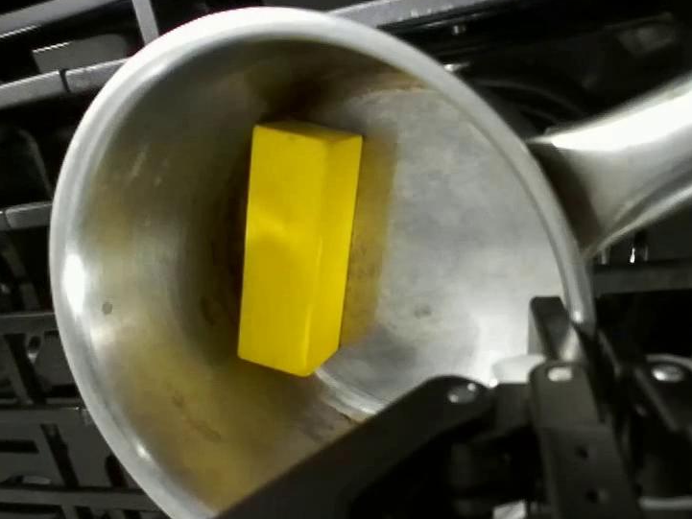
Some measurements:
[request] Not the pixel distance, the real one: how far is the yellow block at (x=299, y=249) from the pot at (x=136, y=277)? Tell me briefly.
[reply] About 5.2 centimetres, straight-line.
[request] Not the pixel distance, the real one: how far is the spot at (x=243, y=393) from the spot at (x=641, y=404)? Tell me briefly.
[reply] About 15.9 centimetres, straight-line.
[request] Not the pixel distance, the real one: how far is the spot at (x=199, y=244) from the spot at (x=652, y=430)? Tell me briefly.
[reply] About 17.1 centimetres, straight-line.
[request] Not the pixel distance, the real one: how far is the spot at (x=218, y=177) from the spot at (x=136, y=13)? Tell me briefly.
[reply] About 9.6 centimetres, straight-line.
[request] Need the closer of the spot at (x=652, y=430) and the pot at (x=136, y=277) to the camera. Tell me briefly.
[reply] The spot at (x=652, y=430) is the nearer one.
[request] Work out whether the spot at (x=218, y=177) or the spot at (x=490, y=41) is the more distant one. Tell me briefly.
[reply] The spot at (x=490, y=41) is farther.
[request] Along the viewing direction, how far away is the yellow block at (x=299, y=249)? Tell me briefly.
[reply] Roughly 22.6 centimetres from the viewpoint.
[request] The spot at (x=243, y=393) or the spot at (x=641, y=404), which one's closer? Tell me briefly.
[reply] The spot at (x=641, y=404) is in front.
